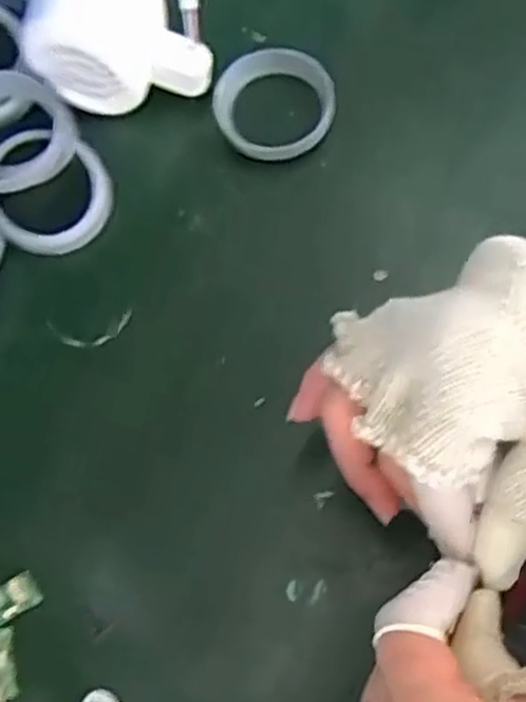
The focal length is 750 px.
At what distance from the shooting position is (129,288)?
40.0cm

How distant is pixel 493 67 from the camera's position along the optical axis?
0.479 m

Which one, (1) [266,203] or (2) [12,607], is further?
(1) [266,203]

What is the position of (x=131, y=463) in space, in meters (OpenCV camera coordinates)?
(-0.061, 0.056, 0.366)

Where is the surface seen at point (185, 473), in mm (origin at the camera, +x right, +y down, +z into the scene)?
(-36, 60, 358)

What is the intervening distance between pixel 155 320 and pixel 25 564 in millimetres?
130

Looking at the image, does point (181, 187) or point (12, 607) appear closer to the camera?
point (12, 607)

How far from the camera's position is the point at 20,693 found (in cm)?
32.5

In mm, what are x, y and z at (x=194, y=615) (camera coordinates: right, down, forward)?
(-31, 119, 327)

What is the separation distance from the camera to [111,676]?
320mm

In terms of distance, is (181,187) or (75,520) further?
(181,187)

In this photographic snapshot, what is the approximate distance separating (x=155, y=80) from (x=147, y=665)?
287 mm

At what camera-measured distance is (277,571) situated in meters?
0.334

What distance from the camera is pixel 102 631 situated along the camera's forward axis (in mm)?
325

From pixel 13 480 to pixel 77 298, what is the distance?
0.096m

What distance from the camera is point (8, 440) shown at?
377mm

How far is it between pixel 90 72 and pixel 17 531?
22.5cm

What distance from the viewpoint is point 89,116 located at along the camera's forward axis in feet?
1.446

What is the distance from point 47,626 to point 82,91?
26.7 cm

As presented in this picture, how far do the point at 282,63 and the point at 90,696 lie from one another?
12.96 inches

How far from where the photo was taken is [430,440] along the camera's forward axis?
0.784 ft
